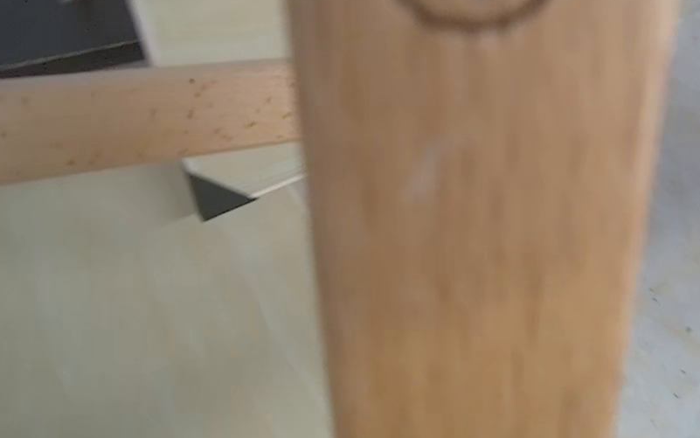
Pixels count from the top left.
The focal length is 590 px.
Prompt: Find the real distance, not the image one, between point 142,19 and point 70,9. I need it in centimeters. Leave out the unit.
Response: 21.0

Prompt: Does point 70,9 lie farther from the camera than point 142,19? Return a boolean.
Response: true

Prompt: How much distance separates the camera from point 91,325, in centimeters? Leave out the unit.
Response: 35.8

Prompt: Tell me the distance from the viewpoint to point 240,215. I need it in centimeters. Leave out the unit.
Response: 40.0

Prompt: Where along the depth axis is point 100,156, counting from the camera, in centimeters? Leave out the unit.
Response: 16.8

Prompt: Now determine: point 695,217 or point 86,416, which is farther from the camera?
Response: point 695,217

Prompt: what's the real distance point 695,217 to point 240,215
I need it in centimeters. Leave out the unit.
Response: 36.0

